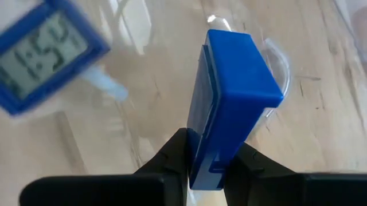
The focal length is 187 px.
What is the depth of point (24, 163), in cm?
13.5
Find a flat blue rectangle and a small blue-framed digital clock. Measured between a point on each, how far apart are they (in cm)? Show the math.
Flat blue rectangle: at (230, 103), depth ≈ 4.7 cm
Small blue-framed digital clock: at (39, 54), depth ≈ 12.7 cm
Gap across the image ≈ 11.8 cm
Depth gap = 12.7 - 4.7 = 8.0 cm
Distance = √(gap across the image² + depth gap²) = √(11.8² + 8.0²) = 14.3 cm
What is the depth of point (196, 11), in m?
0.122
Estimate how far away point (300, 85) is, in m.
0.123
